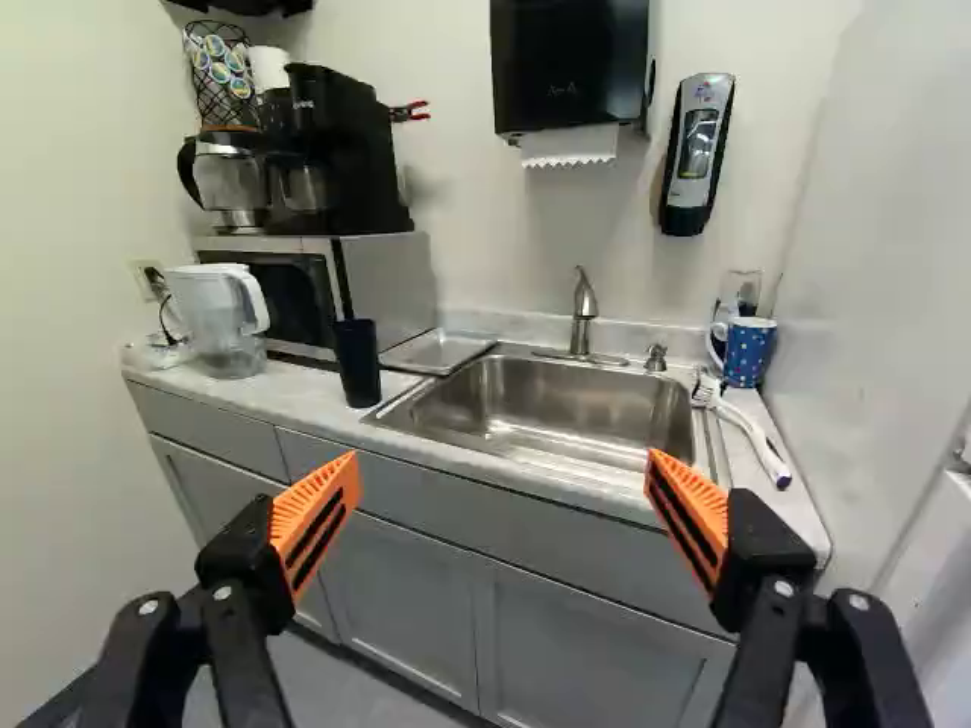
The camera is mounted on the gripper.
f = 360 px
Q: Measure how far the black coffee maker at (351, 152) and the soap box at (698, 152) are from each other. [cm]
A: approximately 74 cm
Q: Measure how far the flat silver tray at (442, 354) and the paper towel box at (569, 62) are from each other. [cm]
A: approximately 66 cm
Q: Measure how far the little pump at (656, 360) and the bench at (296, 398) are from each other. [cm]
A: approximately 81 cm
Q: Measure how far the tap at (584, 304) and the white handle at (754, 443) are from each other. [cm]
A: approximately 50 cm
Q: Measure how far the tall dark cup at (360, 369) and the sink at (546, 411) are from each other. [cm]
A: approximately 47 cm
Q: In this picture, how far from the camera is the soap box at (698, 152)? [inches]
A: approximately 28 in
